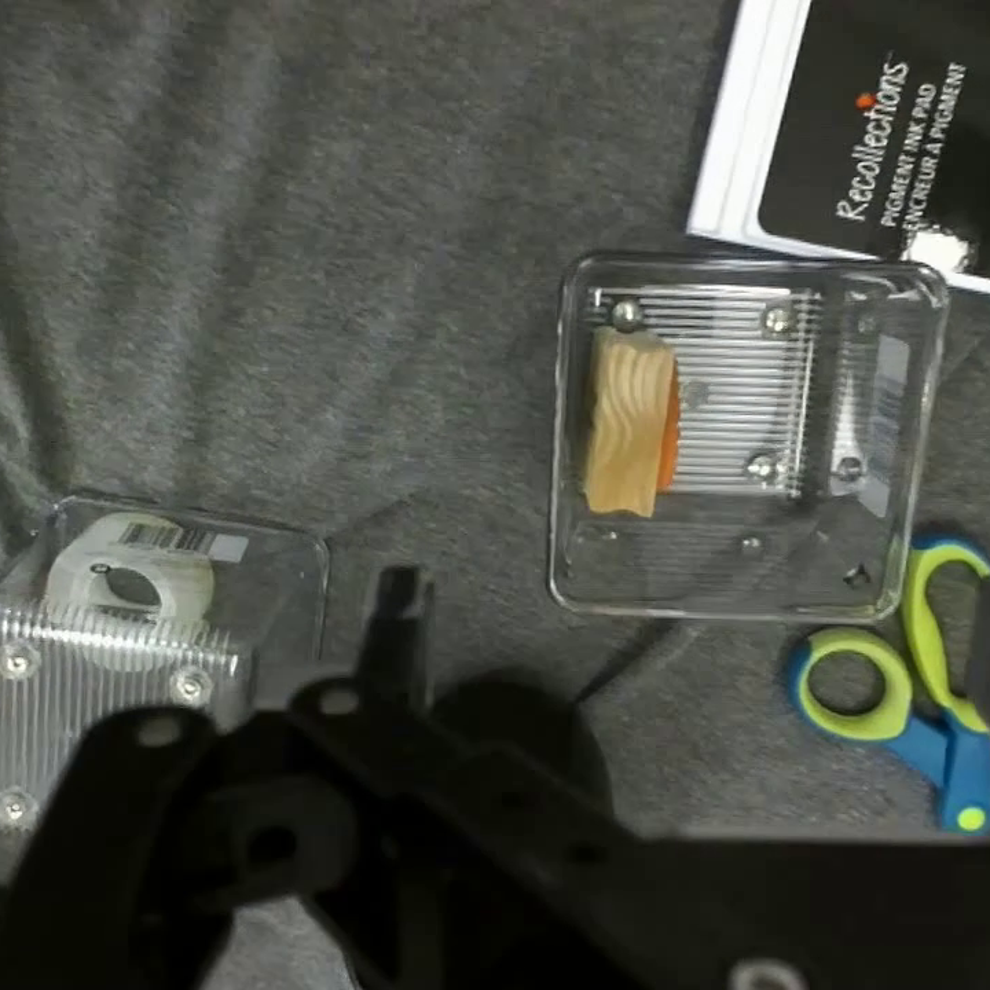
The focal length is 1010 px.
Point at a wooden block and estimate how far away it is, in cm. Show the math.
Location: (637, 359)
Endpoints: (625, 510), (639, 333)
Span in the image = √((639 - 625)² + (510 - 333)²) = 178 px
True span ≈ 5.3 cm
Distance from the camera = focal length × true span / span in the image = 1010 × 5.3 / 178 = 30.1 cm
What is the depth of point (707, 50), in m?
0.319
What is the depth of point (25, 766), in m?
0.312
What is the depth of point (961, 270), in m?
0.327
